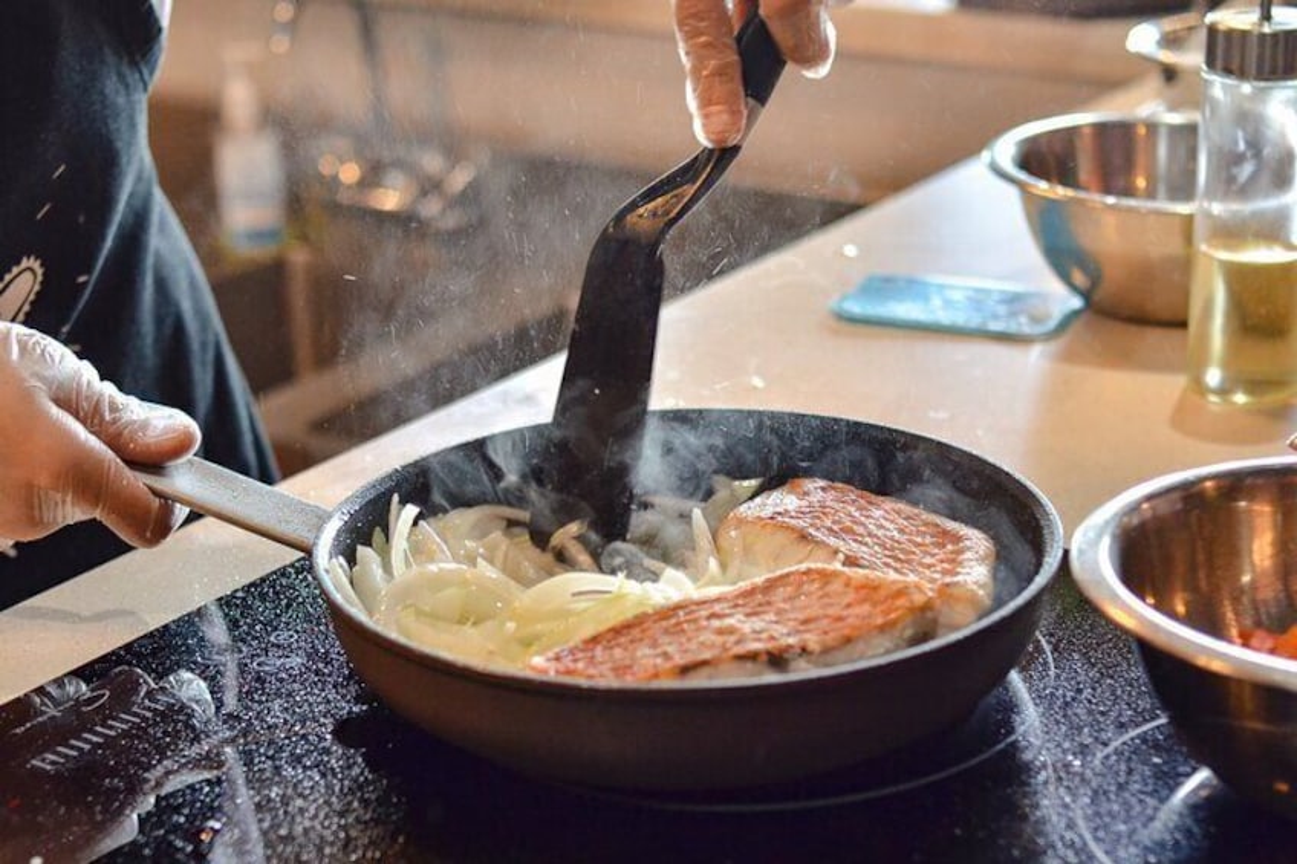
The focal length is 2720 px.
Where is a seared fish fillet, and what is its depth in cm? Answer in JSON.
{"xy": [757, 629], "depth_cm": 103.9}
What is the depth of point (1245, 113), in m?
1.357
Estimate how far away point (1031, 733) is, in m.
1.082
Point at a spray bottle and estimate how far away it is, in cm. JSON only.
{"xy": [248, 162], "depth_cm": 242.0}
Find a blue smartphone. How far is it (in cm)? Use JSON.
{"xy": [958, 305], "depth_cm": 156.4}
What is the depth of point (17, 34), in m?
1.373
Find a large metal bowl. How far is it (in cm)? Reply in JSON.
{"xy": [1109, 205], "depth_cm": 147.0}
